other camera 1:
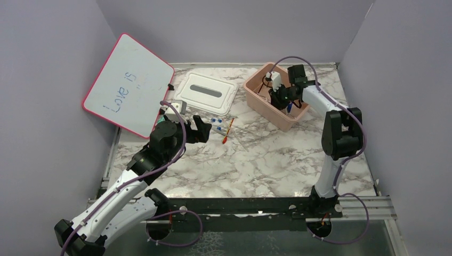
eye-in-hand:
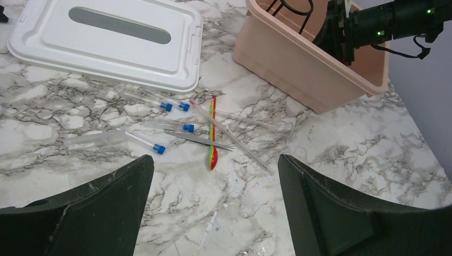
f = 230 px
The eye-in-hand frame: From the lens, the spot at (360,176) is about 50cm away.
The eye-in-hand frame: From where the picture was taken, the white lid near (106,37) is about 40cm away.
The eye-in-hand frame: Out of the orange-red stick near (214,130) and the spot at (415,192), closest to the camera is the orange-red stick near (214,130).
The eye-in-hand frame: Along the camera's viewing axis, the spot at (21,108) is 32cm out.
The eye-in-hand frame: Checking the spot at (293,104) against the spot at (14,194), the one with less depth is the spot at (14,194).
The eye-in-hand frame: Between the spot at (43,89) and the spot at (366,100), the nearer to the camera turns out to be the spot at (43,89).
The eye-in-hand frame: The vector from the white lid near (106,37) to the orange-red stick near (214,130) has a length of 25cm.
